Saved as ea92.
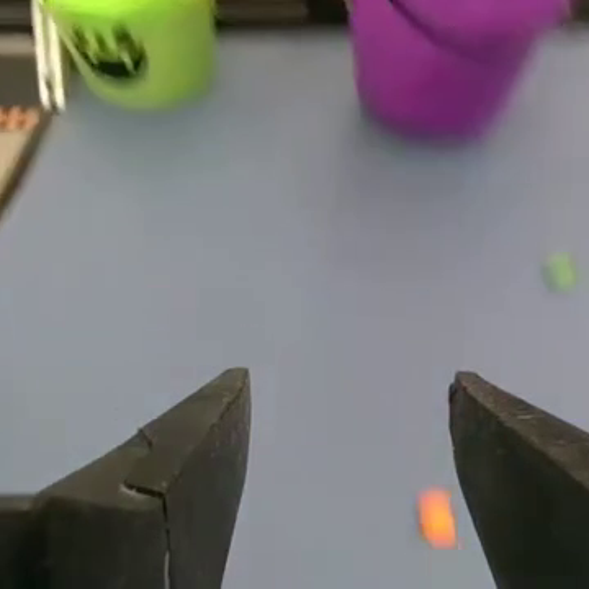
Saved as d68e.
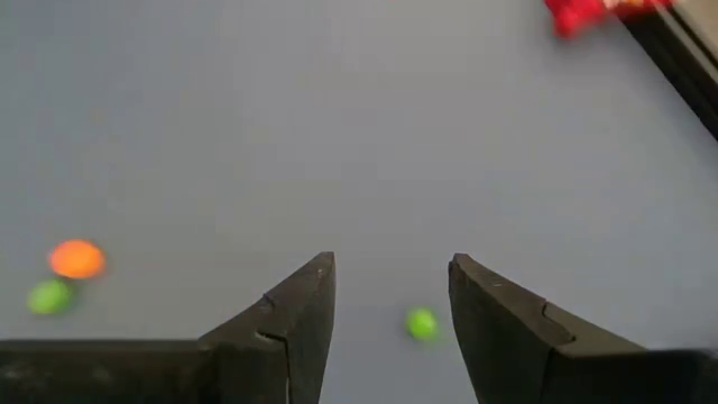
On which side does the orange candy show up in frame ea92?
right
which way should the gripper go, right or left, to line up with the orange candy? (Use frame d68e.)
left
